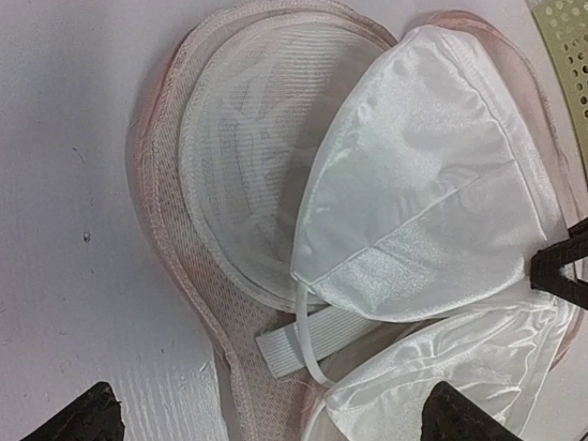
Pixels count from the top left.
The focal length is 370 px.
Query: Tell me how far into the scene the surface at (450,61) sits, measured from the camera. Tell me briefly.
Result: Roughly 0.150 m.
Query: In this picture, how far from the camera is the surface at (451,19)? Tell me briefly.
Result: Roughly 0.240 m.
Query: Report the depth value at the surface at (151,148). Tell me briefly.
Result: Roughly 0.137 m from the viewpoint.
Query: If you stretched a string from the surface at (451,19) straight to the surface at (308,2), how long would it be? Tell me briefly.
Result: Close to 0.144 m.
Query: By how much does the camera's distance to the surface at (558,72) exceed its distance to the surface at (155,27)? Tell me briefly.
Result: The surface at (558,72) is farther by 0.139 m.
